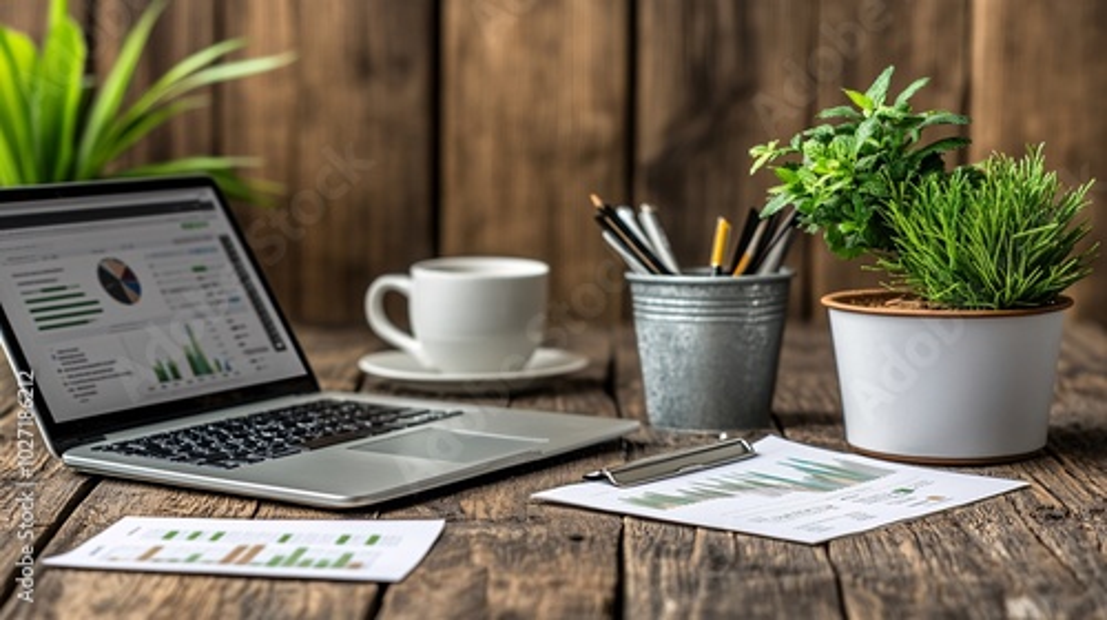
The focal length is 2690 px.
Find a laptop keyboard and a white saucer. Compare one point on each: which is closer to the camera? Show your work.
Laptop keyboard: pixel (275, 432), depth: about 162.8 cm
White saucer: pixel (470, 379), depth: about 187.3 cm
Compare the depths: 162.8 < 187.3
Closer: laptop keyboard
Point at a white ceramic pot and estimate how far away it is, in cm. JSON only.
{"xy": [944, 379], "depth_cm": 158.5}
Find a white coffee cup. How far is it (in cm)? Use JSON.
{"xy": [466, 313], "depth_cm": 188.6}
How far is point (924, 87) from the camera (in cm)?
229.1
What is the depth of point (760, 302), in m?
1.71
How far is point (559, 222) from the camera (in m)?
2.31
